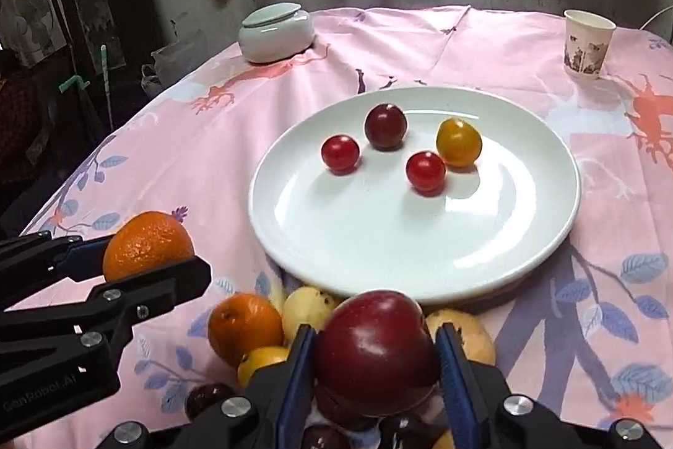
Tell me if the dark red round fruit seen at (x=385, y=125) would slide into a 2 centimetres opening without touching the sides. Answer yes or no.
No.

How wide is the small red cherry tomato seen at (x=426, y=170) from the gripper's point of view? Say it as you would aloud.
Three centimetres.

